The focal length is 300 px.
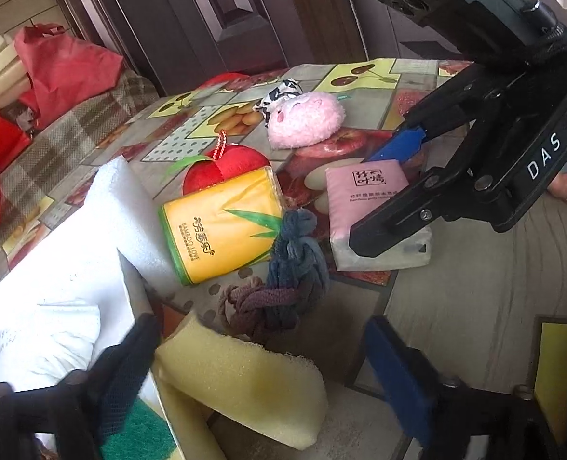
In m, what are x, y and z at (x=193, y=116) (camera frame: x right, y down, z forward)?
(-0.150, -0.195, 0.464)

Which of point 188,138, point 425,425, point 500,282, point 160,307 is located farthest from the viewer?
point 188,138

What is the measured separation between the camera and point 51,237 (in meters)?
0.240

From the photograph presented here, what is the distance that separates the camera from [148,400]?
5.04 inches

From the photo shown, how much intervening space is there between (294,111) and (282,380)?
8.56 inches

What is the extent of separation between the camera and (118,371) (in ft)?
0.230

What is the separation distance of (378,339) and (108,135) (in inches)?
32.48

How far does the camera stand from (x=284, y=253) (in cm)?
13.5

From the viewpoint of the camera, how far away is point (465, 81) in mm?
140

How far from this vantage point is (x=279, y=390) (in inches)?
3.20

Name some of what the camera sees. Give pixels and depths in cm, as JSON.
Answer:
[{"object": "yellow sponge", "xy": [246, 391], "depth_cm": 7.9}]

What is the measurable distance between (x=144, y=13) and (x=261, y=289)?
97.9 centimetres

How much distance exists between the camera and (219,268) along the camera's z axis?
16.8 cm

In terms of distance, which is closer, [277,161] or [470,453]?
[470,453]

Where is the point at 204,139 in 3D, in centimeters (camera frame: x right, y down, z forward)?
(-10.5, -12.2, 37.6)

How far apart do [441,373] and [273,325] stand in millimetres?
83

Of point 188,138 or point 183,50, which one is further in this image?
point 183,50

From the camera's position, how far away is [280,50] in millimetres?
727
